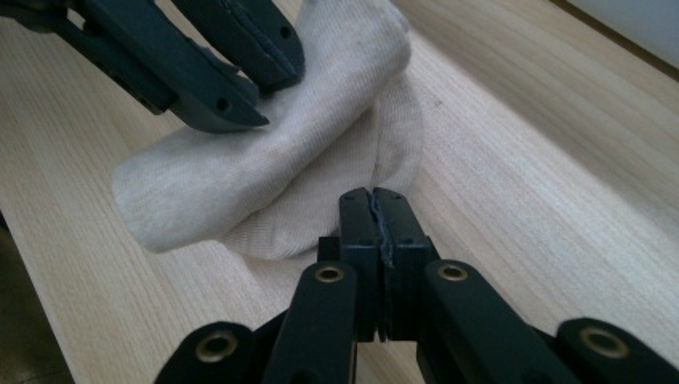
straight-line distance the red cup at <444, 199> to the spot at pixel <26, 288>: red cup not found
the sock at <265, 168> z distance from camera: 3.2 inches
